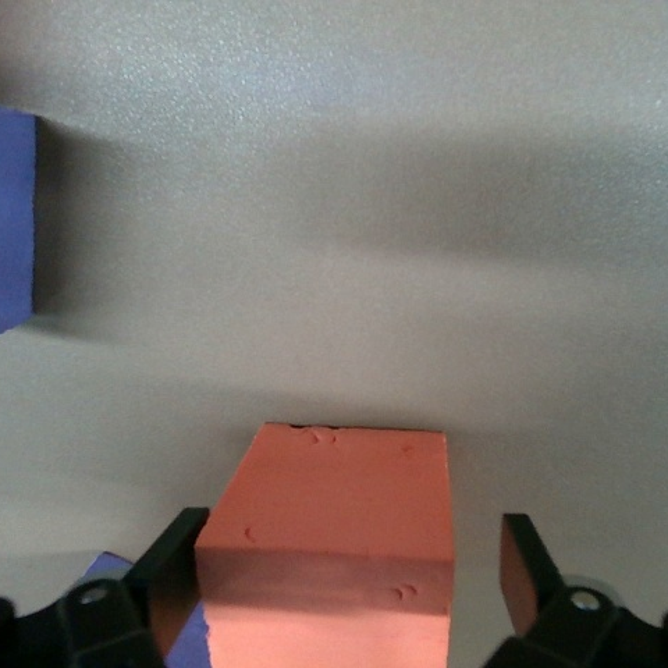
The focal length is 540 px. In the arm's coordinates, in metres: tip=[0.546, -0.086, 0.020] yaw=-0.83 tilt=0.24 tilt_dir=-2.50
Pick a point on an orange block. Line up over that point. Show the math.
Orange block: pixel (337, 536)
Spot straight below the gripper: (356, 543)
Error right in the image: about -0.002 m
Error up in the image: about 0.024 m
Image right, in the arm's axes = (cos(yaw), sin(yaw)) = (cos(-0.83), sin(-0.83)) = (0.675, -0.738)
Image up, in the arm's axes = (-sin(yaw), cos(yaw)) = (0.738, 0.675)
Move = error right * image right + error up * image up = -0.002 * (0.675, -0.738) + 0.024 * (0.738, 0.675) = (0.016, 0.018) m
Goal = tip + move = (0.546, -0.086) + (0.016, 0.018) = (0.562, -0.068) m
Distance to move = sqrt(0.016^2 + 0.018^2) = 0.024 m
Lined up before the move (within 0.02 m)? 0.024 >= 0.02, so no
